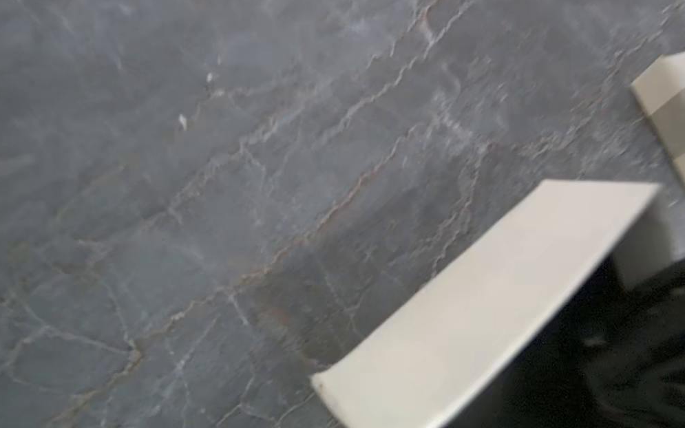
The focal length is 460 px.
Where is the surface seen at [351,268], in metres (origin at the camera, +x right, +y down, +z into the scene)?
(0.004, 0.015, 0.142)

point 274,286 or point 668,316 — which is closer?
point 668,316

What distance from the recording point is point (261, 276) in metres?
0.140

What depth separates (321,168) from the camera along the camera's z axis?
0.152 metres

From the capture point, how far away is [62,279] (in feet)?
0.447

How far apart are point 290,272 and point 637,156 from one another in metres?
0.140

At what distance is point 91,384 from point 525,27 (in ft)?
0.592

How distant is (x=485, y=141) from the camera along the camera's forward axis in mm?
161

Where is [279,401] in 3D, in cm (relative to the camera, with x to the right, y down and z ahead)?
(-1.6, 4.7, 12.9)

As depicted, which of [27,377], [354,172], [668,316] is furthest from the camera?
[354,172]

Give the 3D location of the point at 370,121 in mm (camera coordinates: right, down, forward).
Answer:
(11, -29, 159)

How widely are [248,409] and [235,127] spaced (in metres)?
0.077

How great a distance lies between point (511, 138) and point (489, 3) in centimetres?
5.6

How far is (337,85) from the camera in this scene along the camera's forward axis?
162mm

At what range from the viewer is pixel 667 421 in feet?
0.253

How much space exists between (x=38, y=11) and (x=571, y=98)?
17.3 centimetres

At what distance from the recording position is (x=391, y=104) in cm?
16.2

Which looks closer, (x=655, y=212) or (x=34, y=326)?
(x=655, y=212)

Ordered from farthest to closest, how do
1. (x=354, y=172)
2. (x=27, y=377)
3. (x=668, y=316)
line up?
(x=354, y=172)
(x=27, y=377)
(x=668, y=316)

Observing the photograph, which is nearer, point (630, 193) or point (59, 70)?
point (630, 193)

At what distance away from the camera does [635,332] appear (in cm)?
7.6

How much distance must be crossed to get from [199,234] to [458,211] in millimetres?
78

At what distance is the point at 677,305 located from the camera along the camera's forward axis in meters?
0.070
